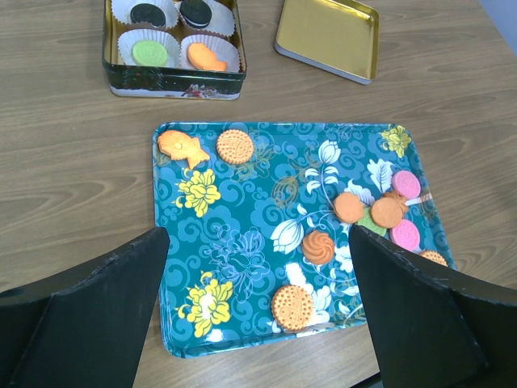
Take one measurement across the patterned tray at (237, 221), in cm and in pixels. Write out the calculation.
True size: about 27.2 cm
Opposite edges: (298, 123), (309, 334)
Apparent size = sqrt((309 - 298)^2 + (334 - 123)^2) = 211 px
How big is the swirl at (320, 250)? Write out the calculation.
True size: about 4.0 cm
Opposite edges: (308, 234), (328, 261)
Apparent size = sqrt((328 - 308)^2 + (261 - 234)^2) = 34 px
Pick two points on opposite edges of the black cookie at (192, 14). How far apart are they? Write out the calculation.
True size: about 4.4 cm
Opposite edges: (181, 14), (211, 14)
Apparent size = 211 - 181 = 30 px
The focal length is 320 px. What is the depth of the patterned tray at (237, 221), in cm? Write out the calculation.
Depth = focal length * true size / apparent size = 320 * 27.2 / 211 = 41.3 cm
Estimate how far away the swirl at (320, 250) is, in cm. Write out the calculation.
Depth = focal length * true size / apparent size = 320 * 4.0 / 34 = 37.6 cm
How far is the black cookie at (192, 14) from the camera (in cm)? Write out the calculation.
Depth = focal length * true size / apparent size = 320 * 4.4 / 30 = 46.9 cm
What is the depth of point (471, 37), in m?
0.666
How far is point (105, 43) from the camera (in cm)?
37.6
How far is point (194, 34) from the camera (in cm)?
44.0
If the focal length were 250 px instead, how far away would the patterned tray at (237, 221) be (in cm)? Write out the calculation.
Depth = focal length * true size / apparent size = 250 * 27.2 / 211 = 32.2 cm
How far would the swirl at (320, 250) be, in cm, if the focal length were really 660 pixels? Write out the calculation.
Depth = focal length * true size / apparent size = 660 * 4.0 / 34 = 77.6 cm
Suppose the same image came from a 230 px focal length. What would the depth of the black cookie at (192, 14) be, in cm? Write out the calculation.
Depth = focal length * true size / apparent size = 230 * 4.4 / 30 = 33.7 cm
